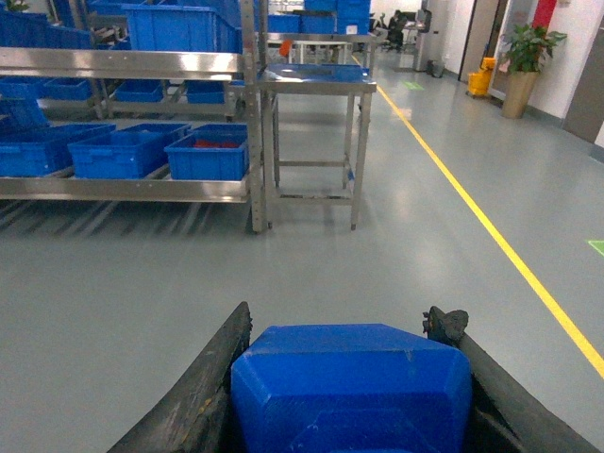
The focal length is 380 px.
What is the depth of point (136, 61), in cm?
151.3
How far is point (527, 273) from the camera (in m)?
1.867
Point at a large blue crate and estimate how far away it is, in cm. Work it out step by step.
Position in the image: (368, 387)
Endpoints: (231, 388), (471, 388)
Size in the image = 471 - 231 = 240 px
Actual size ~ 4.3 cm
Depth = focal length * actual size / size in the image = 380 * 4.3 / 240 = 6.8 cm
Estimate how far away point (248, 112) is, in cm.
173.3
